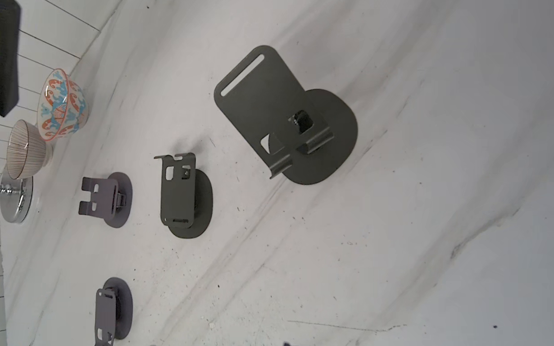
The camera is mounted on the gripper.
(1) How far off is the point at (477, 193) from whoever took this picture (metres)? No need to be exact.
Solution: 0.25 metres
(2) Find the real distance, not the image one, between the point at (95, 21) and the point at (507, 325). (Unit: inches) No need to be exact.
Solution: 27 inches
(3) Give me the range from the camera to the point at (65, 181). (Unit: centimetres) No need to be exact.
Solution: 52 centimetres
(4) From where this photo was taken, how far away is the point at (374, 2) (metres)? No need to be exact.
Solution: 0.30 metres
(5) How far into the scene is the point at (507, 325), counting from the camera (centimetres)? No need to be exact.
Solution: 23 centimetres
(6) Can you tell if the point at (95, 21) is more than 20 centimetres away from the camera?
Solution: Yes
